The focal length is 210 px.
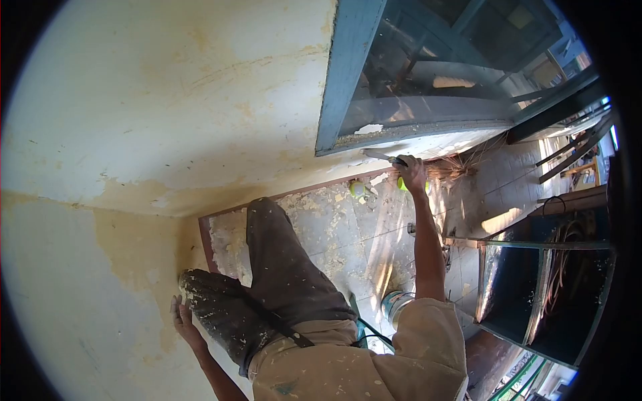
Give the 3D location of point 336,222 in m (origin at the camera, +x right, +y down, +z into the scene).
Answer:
(0.130, 0.095, 0.969)

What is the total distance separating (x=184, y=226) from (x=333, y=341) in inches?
26.38

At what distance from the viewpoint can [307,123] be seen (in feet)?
1.039

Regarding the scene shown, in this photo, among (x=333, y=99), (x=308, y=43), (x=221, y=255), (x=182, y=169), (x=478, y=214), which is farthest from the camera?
(x=478, y=214)

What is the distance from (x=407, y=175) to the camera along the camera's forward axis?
1.637 feet

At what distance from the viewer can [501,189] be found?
1010mm

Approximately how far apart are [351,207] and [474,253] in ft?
2.900

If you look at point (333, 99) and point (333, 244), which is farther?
point (333, 244)

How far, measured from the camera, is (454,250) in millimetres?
947

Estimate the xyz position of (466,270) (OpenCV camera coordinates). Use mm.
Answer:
(976, 419, 944)

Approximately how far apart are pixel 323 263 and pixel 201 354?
0.699m

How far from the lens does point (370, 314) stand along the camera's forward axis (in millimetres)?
910

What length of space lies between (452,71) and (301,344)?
181.7 centimetres

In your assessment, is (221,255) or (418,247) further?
(221,255)

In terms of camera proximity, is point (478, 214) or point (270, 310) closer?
point (270, 310)

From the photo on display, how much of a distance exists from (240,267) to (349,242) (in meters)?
0.538

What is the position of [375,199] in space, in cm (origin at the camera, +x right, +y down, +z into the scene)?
(32.7, -1.5, 98.6)

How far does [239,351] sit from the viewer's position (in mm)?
400

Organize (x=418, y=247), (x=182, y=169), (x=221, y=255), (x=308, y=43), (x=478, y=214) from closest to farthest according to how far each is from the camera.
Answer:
(x=308, y=43), (x=182, y=169), (x=418, y=247), (x=221, y=255), (x=478, y=214)

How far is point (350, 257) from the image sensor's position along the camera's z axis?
957 mm

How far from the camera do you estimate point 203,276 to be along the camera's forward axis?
0.551 metres

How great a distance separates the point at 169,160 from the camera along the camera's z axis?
27.1cm

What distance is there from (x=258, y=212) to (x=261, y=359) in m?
0.383
